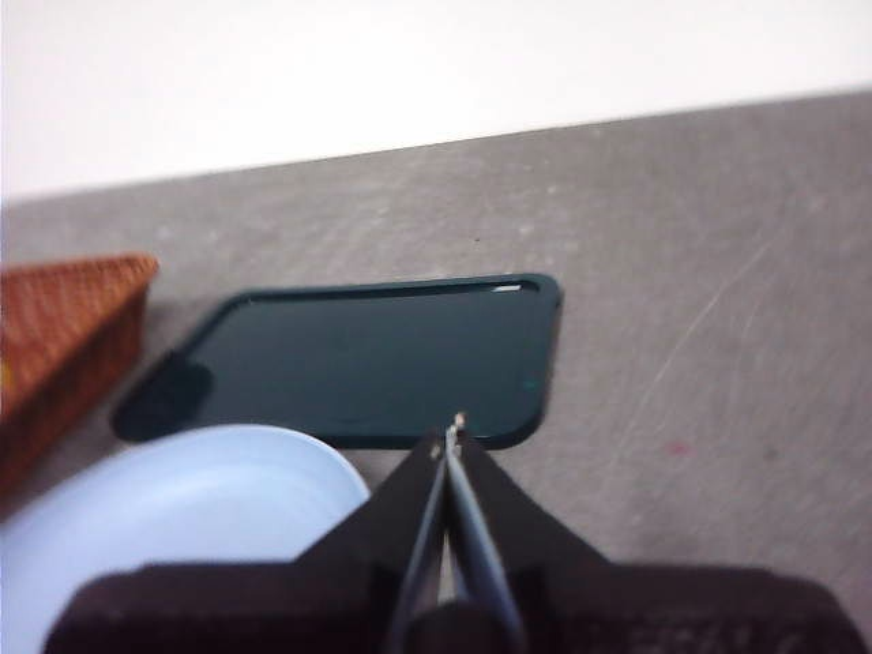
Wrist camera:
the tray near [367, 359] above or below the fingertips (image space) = above
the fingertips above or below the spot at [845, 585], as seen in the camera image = above
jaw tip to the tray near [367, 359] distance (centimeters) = 26.1
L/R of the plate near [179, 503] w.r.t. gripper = left
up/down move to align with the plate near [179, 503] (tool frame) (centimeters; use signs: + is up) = -12.4
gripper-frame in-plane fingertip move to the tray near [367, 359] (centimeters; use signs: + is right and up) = -5.0, -8.5
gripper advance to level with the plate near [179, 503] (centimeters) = 15.4
